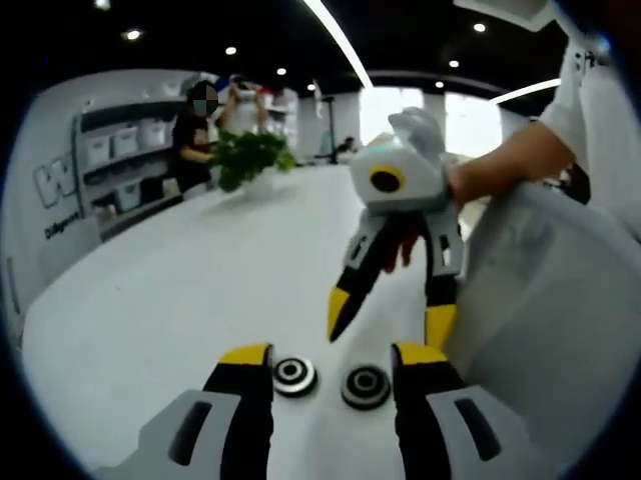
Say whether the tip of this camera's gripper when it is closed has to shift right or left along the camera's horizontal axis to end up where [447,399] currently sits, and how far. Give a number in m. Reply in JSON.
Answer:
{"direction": "right", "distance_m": 0.037}

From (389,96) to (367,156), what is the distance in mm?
5308

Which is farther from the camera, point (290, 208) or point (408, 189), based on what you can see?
point (290, 208)

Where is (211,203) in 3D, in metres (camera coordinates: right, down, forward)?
(-0.531, -0.197, 0.865)

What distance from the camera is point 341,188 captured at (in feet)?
2.991

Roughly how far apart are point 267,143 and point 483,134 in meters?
5.142

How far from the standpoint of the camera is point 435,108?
12.235ft

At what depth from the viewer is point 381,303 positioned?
26.6cm

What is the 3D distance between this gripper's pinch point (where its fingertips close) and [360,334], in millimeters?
119

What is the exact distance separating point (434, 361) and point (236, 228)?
1.850 ft

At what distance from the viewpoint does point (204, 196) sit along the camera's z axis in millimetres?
1056

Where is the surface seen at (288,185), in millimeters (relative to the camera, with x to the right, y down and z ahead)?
(-197, -312, 1050)

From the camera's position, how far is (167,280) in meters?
0.326

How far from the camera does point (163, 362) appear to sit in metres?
0.169

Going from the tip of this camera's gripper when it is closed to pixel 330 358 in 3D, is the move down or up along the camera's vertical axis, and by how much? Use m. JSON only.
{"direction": "down", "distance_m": 0.056}

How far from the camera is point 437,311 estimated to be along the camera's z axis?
136mm

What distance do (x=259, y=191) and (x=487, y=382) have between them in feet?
2.790

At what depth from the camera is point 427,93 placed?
3.624 m

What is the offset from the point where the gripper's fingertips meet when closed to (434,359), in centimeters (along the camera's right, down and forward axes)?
(4.5, -0.7, -3.7)

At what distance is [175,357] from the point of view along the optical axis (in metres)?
0.180

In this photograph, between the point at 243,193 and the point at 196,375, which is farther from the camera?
the point at 243,193

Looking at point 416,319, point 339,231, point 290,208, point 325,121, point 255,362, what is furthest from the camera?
point 325,121

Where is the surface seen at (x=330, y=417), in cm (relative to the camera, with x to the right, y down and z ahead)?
(0.2, 14.4, 13.7)

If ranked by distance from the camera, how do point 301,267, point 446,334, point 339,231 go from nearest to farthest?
1. point 446,334
2. point 301,267
3. point 339,231

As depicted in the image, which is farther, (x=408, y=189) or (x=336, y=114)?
(x=336, y=114)

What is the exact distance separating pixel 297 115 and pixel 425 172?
5.409 metres

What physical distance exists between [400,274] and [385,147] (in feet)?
0.752
